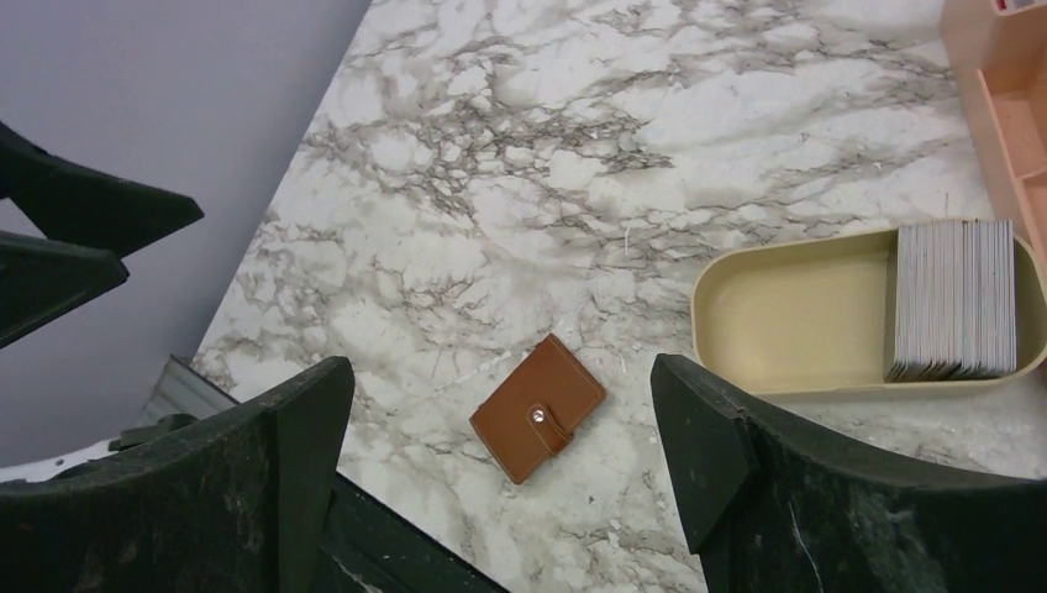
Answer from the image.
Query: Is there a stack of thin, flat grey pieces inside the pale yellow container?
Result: Yes, at its right end.
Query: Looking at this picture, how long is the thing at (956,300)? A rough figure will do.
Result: 9 cm.
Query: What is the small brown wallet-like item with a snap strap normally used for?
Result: Holding cards or cash.
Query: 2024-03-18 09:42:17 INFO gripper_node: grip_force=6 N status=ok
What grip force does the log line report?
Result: The log line reports a grip force of 6 N.
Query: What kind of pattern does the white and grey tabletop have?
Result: Marble
